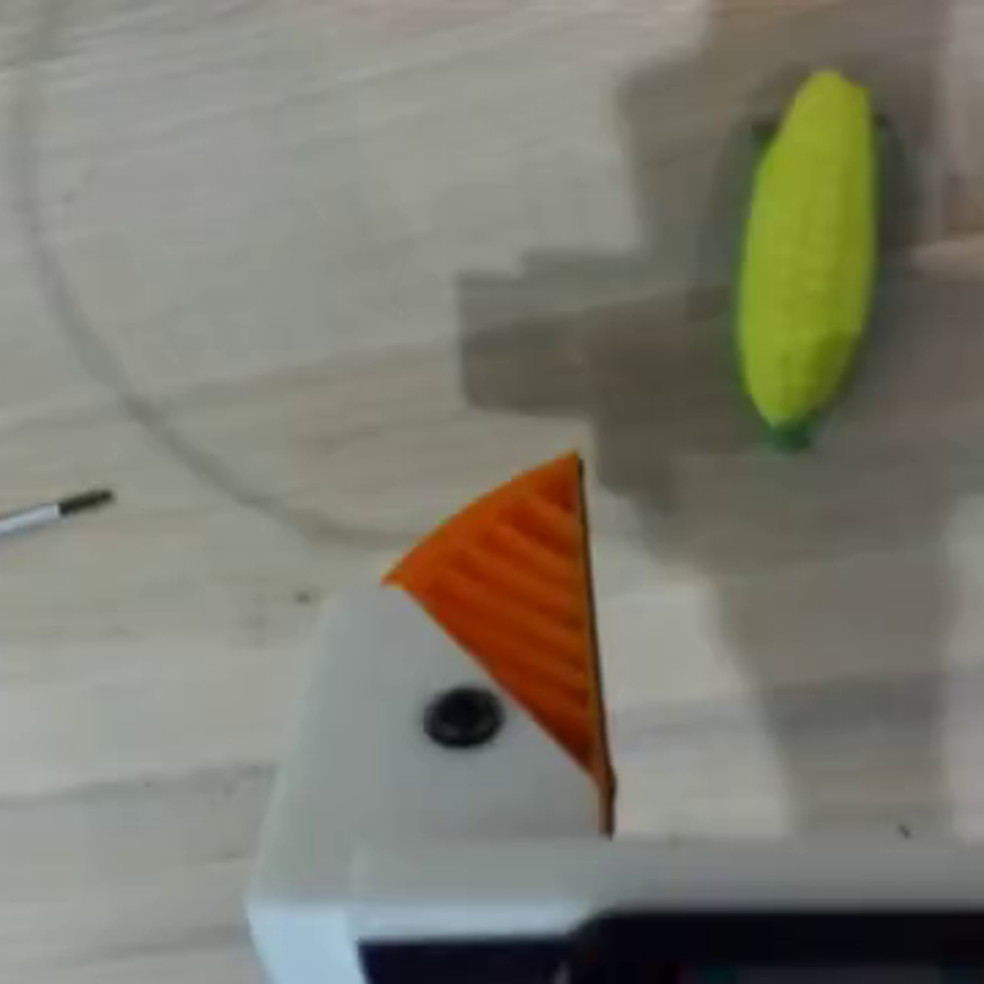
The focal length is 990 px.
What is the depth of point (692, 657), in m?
0.320
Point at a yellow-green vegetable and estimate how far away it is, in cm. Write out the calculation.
Pixel: (807, 263)
Edges: (782, 444), (835, 74)
Size in pixels = sqrt((835 - 782)**2 + (444 - 74)**2) = 374 px
Real size ~ 9.1 cm
Depth = focal length * real size / size in pixels = 990 * 9.1 / 374 = 24.1 cm
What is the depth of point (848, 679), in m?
0.319
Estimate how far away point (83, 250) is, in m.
0.291
